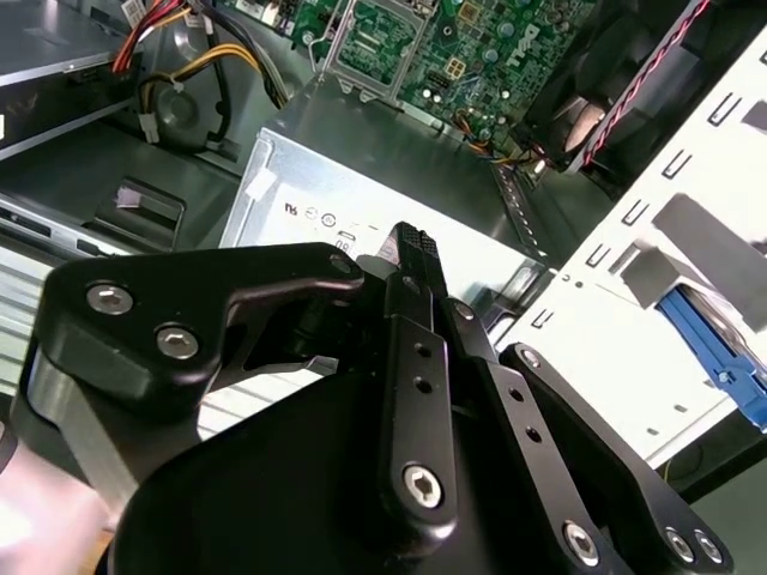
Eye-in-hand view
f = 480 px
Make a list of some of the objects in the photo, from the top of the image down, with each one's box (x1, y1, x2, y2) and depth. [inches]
green circuit board: [399, 0, 596, 153]; 11.7 in
black computer fan: [515, 0, 767, 190]; 7.5 in
blue plastic drive bracket: [657, 288, 767, 432]; 11.2 in

